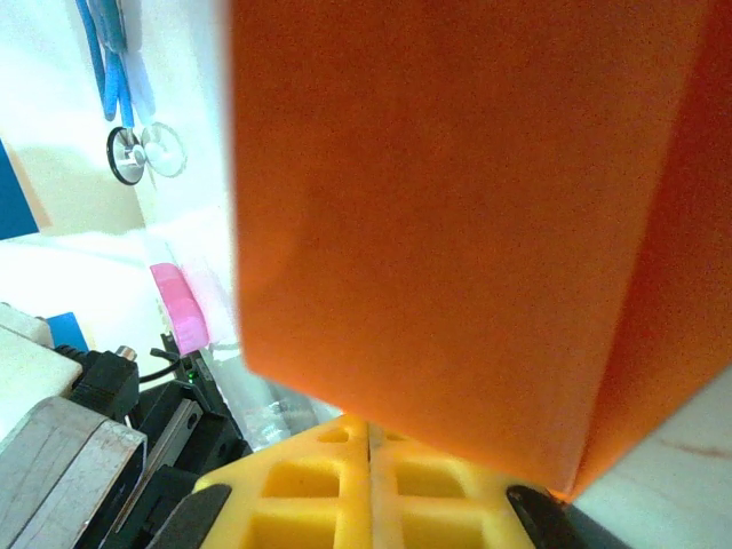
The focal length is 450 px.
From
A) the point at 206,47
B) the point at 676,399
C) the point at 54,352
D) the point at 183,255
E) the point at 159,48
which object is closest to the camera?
the point at 676,399

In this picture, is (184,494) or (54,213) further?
(54,213)

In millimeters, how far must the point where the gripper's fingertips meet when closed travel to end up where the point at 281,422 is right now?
139

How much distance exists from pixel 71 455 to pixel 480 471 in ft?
0.267

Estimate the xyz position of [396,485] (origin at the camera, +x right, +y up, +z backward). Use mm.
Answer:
(5, -30, -64)

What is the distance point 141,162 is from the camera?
362 millimetres

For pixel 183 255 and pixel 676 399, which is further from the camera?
pixel 183 255

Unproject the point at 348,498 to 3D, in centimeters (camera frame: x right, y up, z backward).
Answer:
(-0.2, -3.0, -6.1)

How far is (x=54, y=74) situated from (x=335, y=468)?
2.184 feet

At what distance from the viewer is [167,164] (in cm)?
28.1

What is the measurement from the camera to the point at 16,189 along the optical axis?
1.847 ft

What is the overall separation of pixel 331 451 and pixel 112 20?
0.296 metres

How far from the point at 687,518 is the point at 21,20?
712 millimetres

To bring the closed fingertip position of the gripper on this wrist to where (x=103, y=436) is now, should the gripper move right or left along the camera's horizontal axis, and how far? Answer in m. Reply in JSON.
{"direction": "left", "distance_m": 0.057}

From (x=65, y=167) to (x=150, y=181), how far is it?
11.00 inches

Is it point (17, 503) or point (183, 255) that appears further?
point (183, 255)

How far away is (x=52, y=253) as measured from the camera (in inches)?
23.90

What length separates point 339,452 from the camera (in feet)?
0.240

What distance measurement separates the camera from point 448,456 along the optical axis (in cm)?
7.1

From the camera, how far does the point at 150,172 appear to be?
0.378 m

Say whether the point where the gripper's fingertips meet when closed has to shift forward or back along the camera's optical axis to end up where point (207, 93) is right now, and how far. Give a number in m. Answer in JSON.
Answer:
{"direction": "forward", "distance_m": 0.060}

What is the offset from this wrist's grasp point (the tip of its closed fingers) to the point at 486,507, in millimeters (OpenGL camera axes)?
(15, 3, 35)

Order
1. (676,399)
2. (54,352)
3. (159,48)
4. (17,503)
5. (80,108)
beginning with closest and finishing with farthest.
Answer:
(676,399)
(17,503)
(54,352)
(159,48)
(80,108)

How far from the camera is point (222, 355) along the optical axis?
322mm

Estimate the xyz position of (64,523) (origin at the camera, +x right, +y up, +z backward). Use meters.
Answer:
(-0.057, -0.047, -0.085)

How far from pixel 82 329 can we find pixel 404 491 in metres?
0.729

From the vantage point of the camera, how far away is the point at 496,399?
6.0 cm
